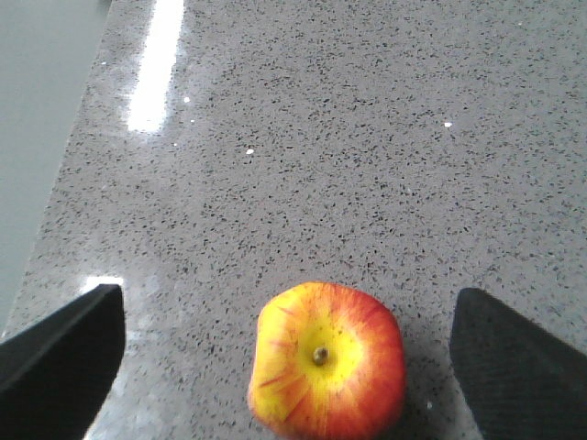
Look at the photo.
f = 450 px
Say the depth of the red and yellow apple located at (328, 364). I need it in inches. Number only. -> 7
